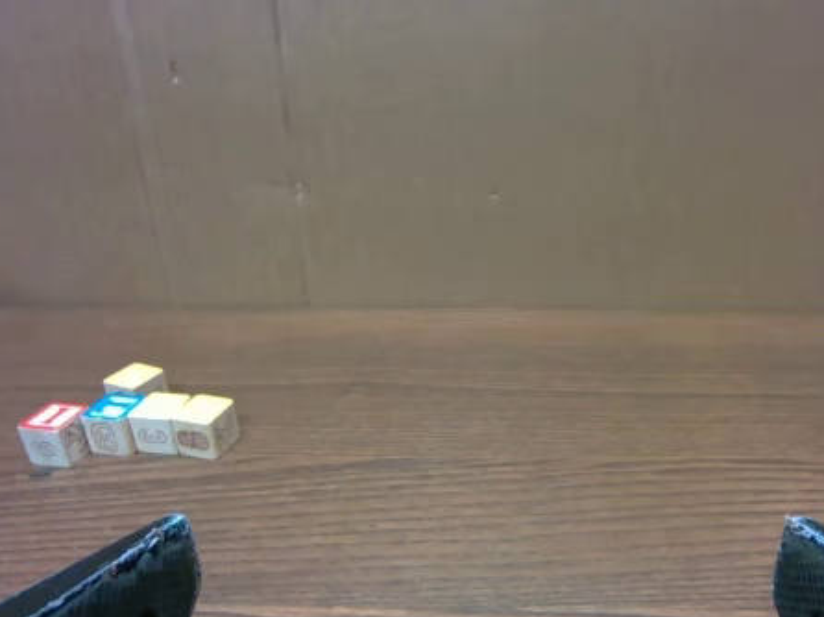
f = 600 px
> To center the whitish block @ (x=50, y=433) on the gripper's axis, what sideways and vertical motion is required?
0.281 metres to the left; 0.149 metres down.
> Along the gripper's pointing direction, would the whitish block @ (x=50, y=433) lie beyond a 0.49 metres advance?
No.
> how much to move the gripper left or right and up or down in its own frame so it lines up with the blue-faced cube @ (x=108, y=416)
0.252 metres to the left; 0.146 metres down.
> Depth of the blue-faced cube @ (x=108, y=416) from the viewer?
About 0.397 metres.
